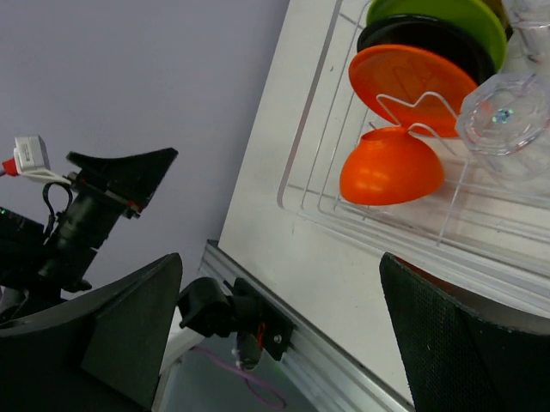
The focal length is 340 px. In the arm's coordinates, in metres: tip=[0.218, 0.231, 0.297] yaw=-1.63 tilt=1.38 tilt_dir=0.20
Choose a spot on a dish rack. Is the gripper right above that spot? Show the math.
Dish rack: pixel (478, 233)
Spot straight below the gripper: (527, 299)
Error right in the picture ≈ -0.028 m
Error up in the picture ≈ 0.070 m
Picture right, in the arm's axes = (cos(yaw), sin(yaw)) = (cos(-1.63), sin(-1.63)) = (-0.059, -0.998)
Picture up, in the arm's axes = (-sin(yaw), cos(yaw)) = (0.998, -0.059)
Move = error right × picture right + error up × picture up = -0.028 × (-0.059, -0.998) + 0.070 × (0.998, -0.059) = (0.072, 0.024) m
Target = tip + move = (0.218, 0.231) + (0.072, 0.024) = (0.290, 0.255) m
Distance to move = √(0.072² + 0.024²) = 0.076 m
Lined up (within 0.02 m)? 0.076 ≥ 0.02, so no
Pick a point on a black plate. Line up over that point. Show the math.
Black plate: pixel (438, 36)
Spot straight below the gripper: (527, 299)
Error right in the picture ≈ 0.024 m, after correcting for the viewing angle (in raw pixels, the point is left of the landing spot)
Error up in the picture ≈ 0.218 m
Picture right, in the arm's axes = (cos(yaw), sin(yaw)) = (cos(-1.63), sin(-1.63)) = (-0.059, -0.998)
Picture up, in the arm's axes = (-sin(yaw), cos(yaw)) = (0.998, -0.059)
Move = error right × picture right + error up × picture up = 0.024 × (-0.059, -0.998) + 0.218 × (0.998, -0.059) = (0.216, -0.037) m
Target = tip + move = (0.218, 0.231) + (0.216, -0.037) = (0.434, 0.194) m
Distance to move = √(0.216² + (-0.037)²) = 0.219 m
Lined up before the move (within 0.02 m)? 0.219 ≥ 0.02, so no
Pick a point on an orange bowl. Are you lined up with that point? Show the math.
Orange bowl: pixel (392, 167)
Spot straight below the gripper: (527, 299)
Error right in the picture ≈ -0.051 m
Error up in the picture ≈ 0.124 m
Picture right, in the arm's axes = (cos(yaw), sin(yaw)) = (cos(-1.63), sin(-1.63)) = (-0.059, -0.998)
Picture up, in the arm's axes = (-sin(yaw), cos(yaw)) = (0.998, -0.059)
Move = error right × picture right + error up × picture up = -0.051 × (-0.059, -0.998) + 0.124 × (0.998, -0.059) = (0.127, 0.044) m
Target = tip + move = (0.218, 0.231) + (0.127, 0.044) = (0.345, 0.275) m
Distance to move = √(0.127² + 0.044²) = 0.134 m
Lined up (within 0.02 m)? 0.134 ≥ 0.02, so no
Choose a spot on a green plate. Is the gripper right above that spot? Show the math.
Green plate: pixel (473, 16)
Spot straight below the gripper: (527, 299)
Error right in the picture ≈ 0.051 m, after correcting for the viewing angle (in raw pixels, the point is left of the landing spot)
Error up in the picture ≈ 0.225 m
Picture right, in the arm's axes = (cos(yaw), sin(yaw)) = (cos(-1.63), sin(-1.63)) = (-0.059, -0.998)
Picture up, in the arm's axes = (-sin(yaw), cos(yaw)) = (0.998, -0.059)
Move = error right × picture right + error up × picture up = 0.051 × (-0.059, -0.998) + 0.225 × (0.998, -0.059) = (0.222, -0.064) m
Target = tip + move = (0.218, 0.231) + (0.222, -0.064) = (0.440, 0.167) m
Distance to move = √(0.222² + (-0.064)²) = 0.231 m
Lined up (within 0.02 m)? 0.231 ≥ 0.02, so no
